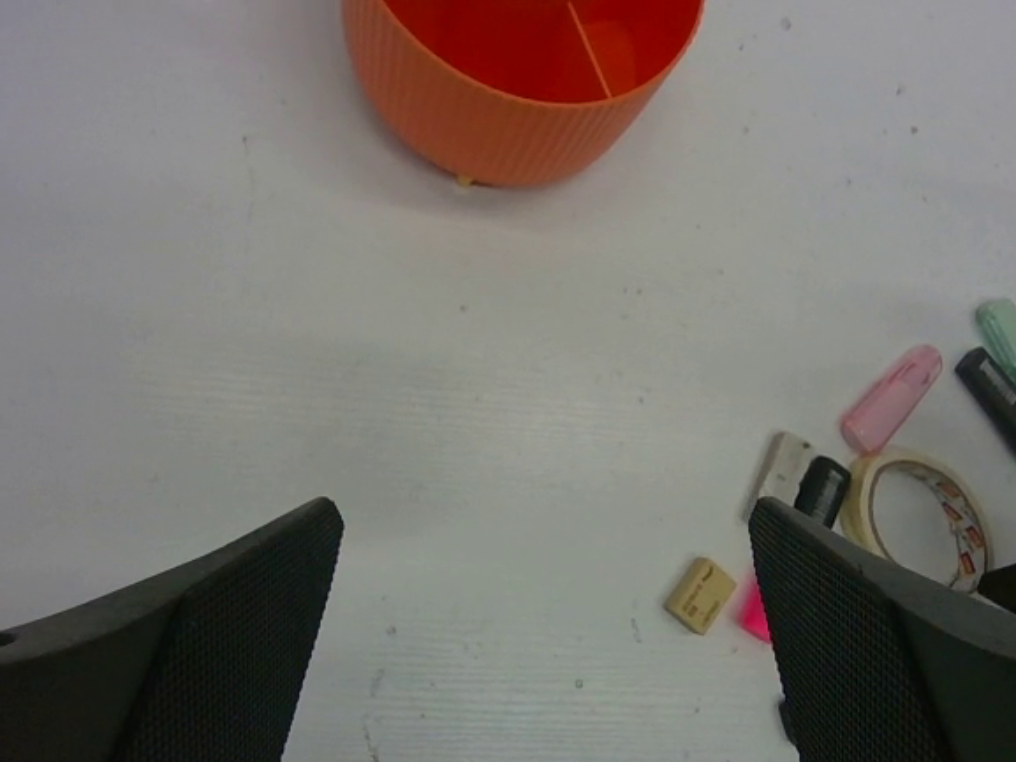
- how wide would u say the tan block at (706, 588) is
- around 2.6 cm
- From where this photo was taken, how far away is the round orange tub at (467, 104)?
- around 26.5 cm
